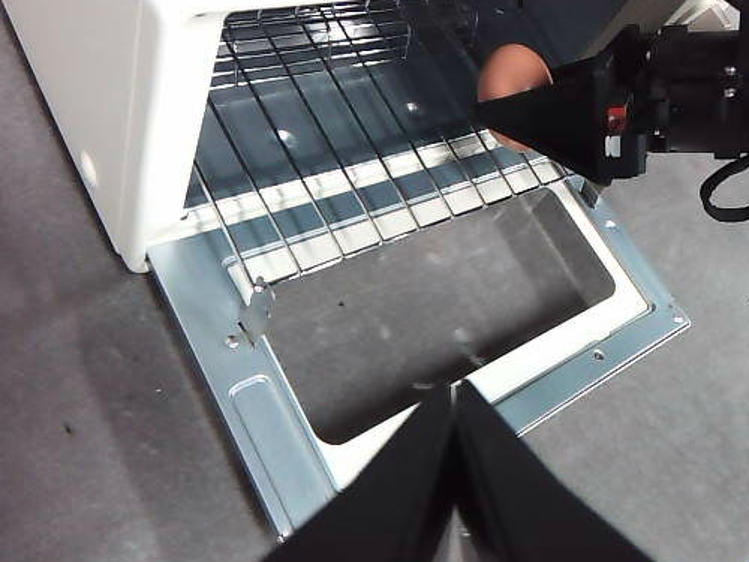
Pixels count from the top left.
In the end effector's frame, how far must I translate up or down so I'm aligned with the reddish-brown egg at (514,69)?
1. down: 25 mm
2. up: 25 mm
2

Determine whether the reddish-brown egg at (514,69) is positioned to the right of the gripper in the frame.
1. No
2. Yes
2

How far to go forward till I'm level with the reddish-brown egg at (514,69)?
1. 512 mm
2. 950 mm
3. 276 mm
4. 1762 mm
3

